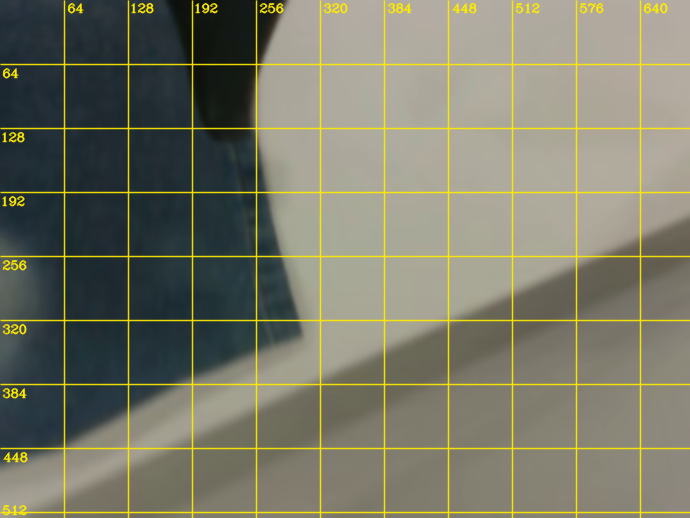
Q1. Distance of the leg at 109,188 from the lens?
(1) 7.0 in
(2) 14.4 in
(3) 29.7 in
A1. 2

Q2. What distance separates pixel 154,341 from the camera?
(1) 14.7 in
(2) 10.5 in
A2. 1

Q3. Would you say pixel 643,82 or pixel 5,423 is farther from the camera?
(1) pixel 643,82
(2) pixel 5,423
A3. 1

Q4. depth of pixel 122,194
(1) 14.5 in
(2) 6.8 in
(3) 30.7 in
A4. 1

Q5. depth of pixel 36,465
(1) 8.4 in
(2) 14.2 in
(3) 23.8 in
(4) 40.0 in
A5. 2

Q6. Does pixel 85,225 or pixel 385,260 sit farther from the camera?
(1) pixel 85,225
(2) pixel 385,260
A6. 2

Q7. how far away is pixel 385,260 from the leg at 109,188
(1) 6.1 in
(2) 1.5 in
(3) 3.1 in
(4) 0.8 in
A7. 1

